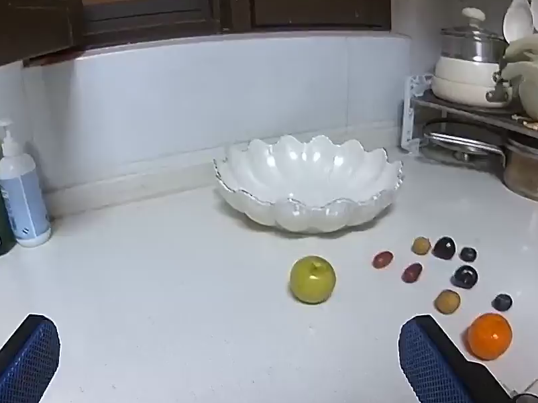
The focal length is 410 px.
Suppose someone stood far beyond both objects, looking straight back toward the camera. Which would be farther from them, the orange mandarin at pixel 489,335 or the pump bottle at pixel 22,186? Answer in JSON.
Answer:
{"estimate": "the orange mandarin"}
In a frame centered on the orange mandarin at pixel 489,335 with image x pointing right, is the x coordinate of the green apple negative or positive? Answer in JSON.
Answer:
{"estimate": "negative"}
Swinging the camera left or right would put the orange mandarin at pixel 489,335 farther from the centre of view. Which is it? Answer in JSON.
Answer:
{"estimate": "left"}
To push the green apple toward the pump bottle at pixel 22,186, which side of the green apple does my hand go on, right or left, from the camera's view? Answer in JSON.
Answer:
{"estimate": "right"}
